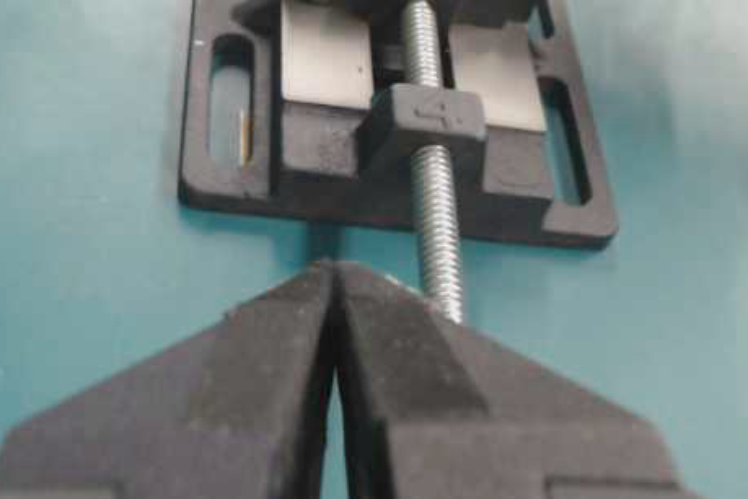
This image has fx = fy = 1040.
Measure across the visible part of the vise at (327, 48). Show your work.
Physical size ≈ 16.7 cm
Edge pixels: (189, 36), (580, 70)
Size in the image = √((580 - 189)² + (70 - 36)²) = 392 px
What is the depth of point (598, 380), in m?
0.36
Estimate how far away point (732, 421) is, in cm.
35.9
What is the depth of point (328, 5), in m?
0.41
